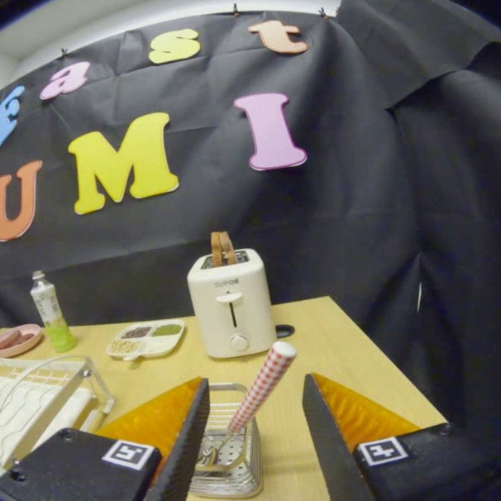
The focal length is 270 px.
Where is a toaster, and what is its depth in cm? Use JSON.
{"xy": [228, 286], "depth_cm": 39.0}
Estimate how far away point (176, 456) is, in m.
0.069
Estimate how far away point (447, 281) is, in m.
0.621
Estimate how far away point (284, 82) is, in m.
0.630
